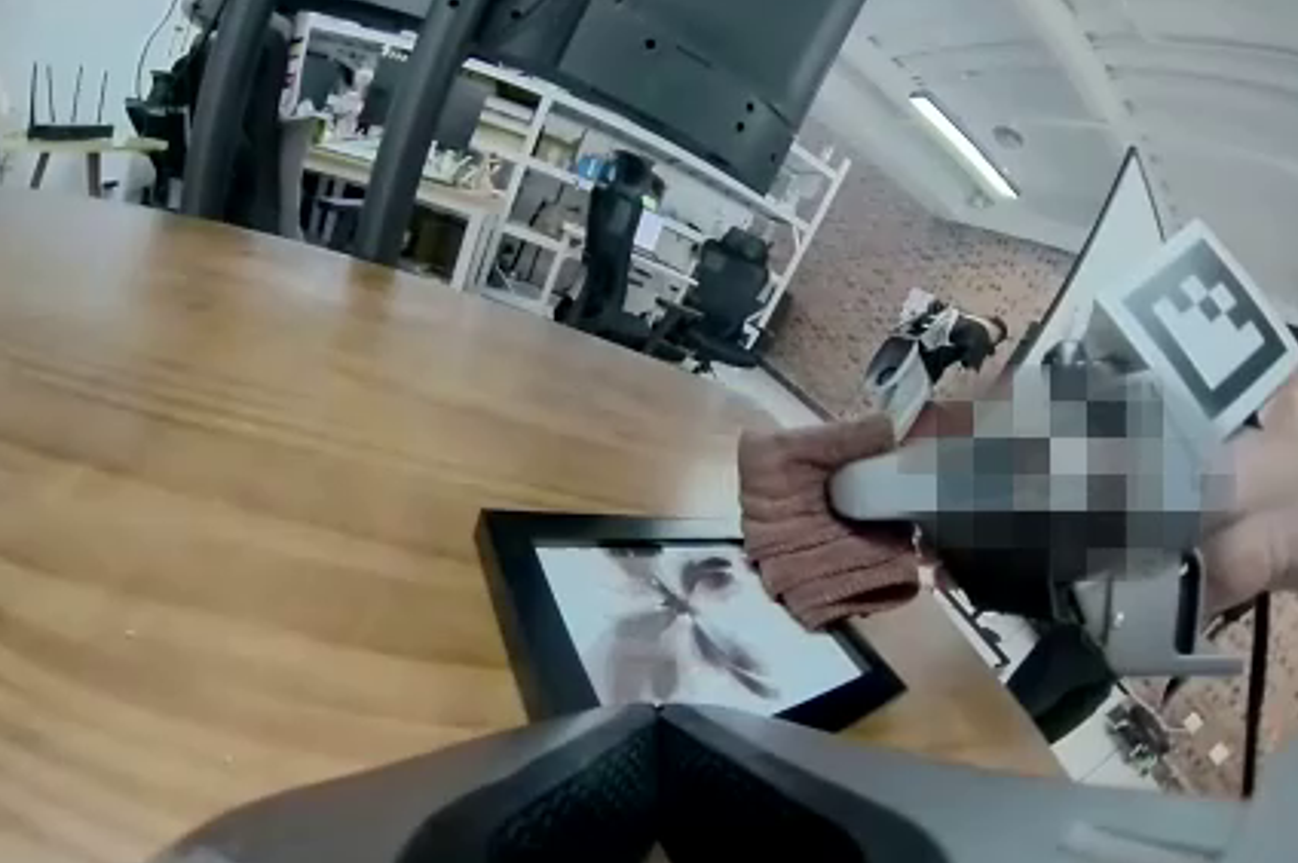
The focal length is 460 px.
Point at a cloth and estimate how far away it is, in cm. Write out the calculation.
Pixel: (828, 521)
Opposite edges: (805, 430), (844, 619)
Apparent size = √((844 - 805)² + (619 - 430)²) = 193 px
Actual size ≈ 8.5 cm
Distance = focal length × actual size / apparent size = 460 × 8.5 / 193 = 20.3 cm
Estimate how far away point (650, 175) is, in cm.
168.7
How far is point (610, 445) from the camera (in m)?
0.28
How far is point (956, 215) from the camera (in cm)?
352.0
